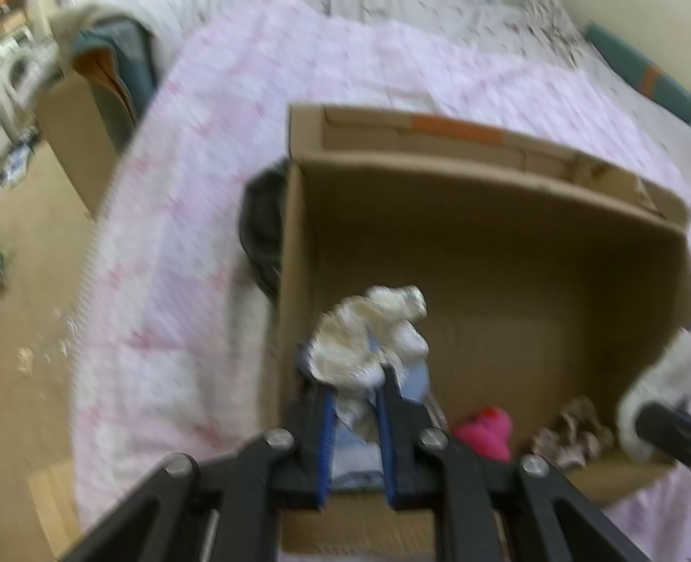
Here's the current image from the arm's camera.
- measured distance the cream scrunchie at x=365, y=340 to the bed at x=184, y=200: 27 centimetres.
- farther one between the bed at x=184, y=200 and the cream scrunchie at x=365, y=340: The bed.
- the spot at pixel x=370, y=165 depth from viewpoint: 14 centimetres.
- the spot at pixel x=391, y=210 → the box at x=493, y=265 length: 11 centimetres.
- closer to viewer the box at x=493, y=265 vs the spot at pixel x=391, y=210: The spot at pixel x=391, y=210.
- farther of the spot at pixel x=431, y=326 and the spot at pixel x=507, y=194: The spot at pixel x=431, y=326.
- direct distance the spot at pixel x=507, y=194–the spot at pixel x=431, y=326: 11 centimetres.
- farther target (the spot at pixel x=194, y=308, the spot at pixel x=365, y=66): The spot at pixel x=365, y=66.
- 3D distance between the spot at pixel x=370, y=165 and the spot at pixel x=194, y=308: 19 centimetres.
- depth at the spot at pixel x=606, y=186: 25 centimetres.
